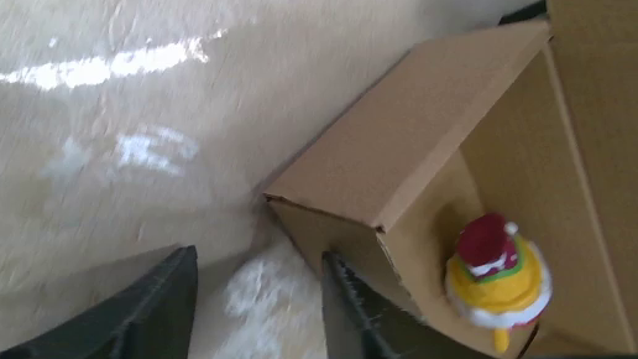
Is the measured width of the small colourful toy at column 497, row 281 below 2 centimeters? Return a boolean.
false
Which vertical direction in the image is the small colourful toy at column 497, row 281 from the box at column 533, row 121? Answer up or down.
down
